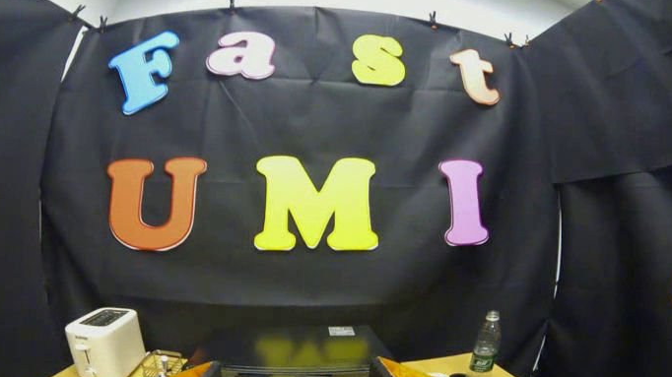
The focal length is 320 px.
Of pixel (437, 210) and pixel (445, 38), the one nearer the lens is pixel (437, 210).
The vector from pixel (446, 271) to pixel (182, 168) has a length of 31.3 inches.
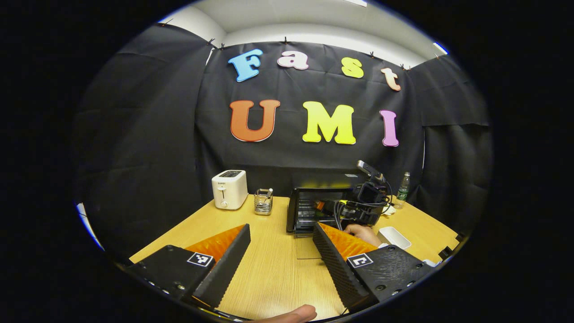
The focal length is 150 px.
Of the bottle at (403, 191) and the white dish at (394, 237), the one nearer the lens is the white dish.
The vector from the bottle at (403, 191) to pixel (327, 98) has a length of 28.2 inches.
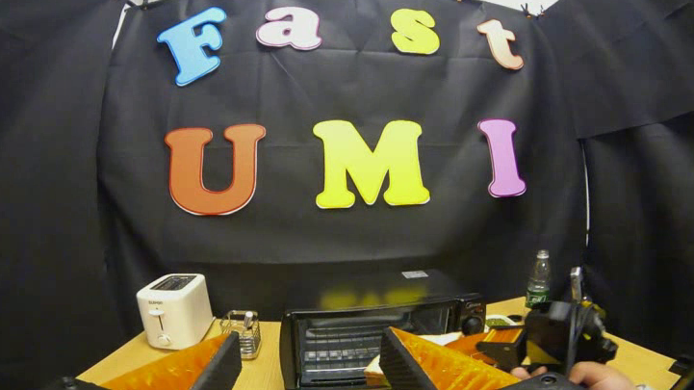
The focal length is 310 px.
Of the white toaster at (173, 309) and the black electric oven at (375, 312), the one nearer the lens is the black electric oven.
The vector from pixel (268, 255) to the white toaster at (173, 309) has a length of 12.8 inches.
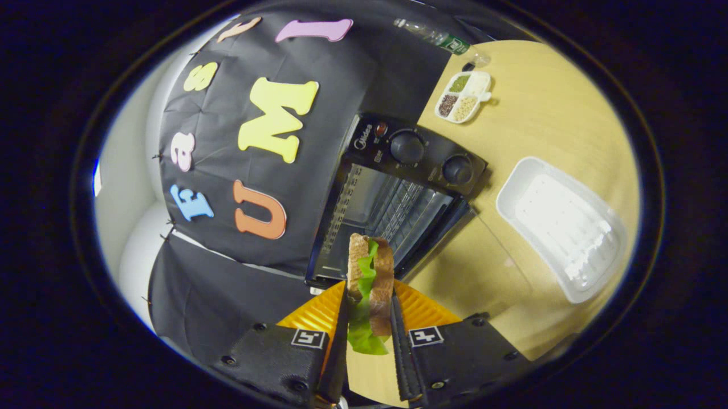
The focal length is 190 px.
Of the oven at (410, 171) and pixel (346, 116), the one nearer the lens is the oven at (410, 171).
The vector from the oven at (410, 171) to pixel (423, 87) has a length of 21.5 inches.
